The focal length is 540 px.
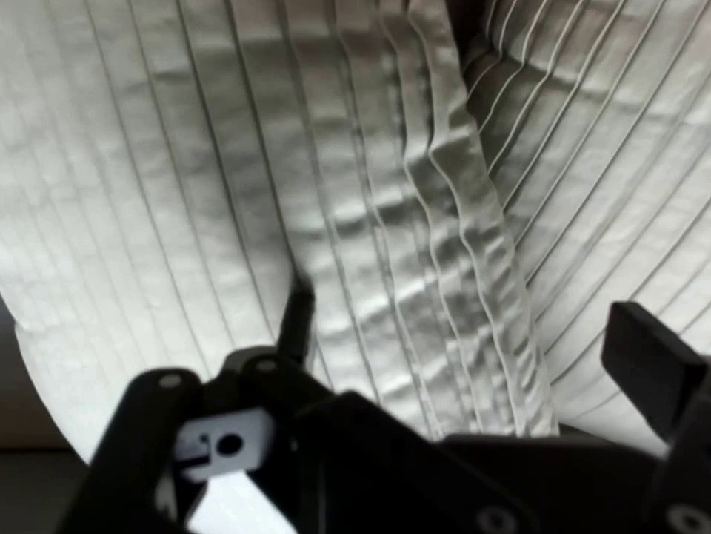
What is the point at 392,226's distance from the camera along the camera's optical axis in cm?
16.9

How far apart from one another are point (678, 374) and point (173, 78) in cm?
14.8

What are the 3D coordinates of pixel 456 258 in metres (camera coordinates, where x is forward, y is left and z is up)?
(0.180, -0.033, 0.003)

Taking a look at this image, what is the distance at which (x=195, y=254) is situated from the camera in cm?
16.5

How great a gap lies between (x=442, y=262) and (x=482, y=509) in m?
0.113

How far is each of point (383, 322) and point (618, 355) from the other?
0.068m

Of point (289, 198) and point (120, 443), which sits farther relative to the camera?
point (289, 198)

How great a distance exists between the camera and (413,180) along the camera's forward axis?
169mm

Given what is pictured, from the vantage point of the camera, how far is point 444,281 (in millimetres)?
179

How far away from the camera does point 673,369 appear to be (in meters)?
0.128

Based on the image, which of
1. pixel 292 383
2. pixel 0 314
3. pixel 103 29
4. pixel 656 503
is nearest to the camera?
pixel 656 503

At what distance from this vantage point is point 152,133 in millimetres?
154

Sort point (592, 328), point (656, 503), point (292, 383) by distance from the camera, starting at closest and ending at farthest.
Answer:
1. point (656, 503)
2. point (292, 383)
3. point (592, 328)

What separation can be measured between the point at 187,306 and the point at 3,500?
319 millimetres

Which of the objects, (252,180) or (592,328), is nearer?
(252,180)

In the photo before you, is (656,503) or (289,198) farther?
(289,198)

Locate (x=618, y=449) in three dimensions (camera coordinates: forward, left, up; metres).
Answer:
(0.095, -0.046, -0.032)

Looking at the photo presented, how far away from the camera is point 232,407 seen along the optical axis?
4.38 inches

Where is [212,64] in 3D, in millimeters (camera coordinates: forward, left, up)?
(147, 39, 55)

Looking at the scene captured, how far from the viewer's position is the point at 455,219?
0.580 feet

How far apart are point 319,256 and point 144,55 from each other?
0.242ft

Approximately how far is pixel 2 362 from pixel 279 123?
33.9 centimetres

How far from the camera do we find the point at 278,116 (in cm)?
15.2
